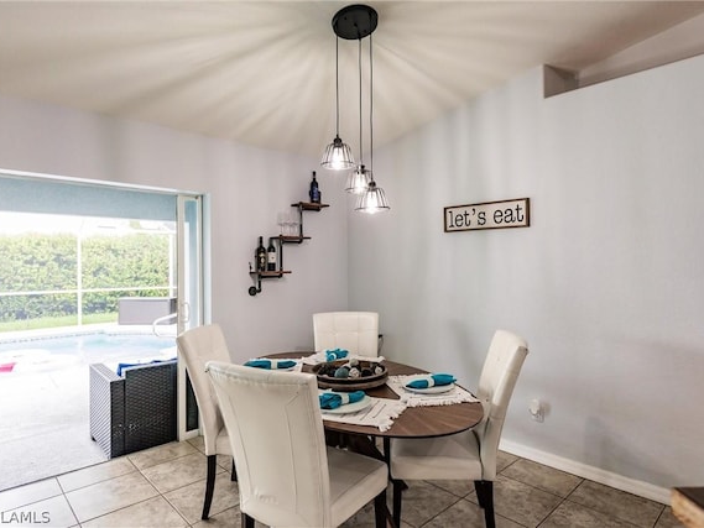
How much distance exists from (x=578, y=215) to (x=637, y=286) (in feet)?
1.83

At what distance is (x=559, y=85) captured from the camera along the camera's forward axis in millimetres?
2885

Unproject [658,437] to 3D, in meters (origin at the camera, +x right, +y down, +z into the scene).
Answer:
(1.79, 1.01, 2.33)

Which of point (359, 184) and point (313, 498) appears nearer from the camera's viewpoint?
point (313, 498)

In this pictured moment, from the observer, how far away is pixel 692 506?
688 mm

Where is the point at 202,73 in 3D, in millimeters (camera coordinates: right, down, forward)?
(-926, -1180, 2511)

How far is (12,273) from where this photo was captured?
14.8ft

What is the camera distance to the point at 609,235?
8.21 ft

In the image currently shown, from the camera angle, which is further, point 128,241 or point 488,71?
point 128,241

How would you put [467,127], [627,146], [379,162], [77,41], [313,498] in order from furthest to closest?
[379,162] → [467,127] → [627,146] → [77,41] → [313,498]

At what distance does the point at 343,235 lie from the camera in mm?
4224

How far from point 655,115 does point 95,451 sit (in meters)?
4.37

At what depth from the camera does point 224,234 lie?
3.37 m

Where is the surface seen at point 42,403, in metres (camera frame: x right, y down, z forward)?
(-3.11, 1.40, 4.10)

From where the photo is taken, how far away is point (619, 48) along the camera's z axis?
8.69 feet

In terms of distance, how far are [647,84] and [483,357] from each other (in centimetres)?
208

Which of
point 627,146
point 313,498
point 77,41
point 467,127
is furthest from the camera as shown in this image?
point 467,127

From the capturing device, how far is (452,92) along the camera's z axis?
3075mm

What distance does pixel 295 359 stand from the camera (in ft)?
8.79

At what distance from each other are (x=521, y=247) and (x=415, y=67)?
1469 millimetres

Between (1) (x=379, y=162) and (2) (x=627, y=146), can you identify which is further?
(1) (x=379, y=162)

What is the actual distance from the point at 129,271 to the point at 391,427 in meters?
3.88

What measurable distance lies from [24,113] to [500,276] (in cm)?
332
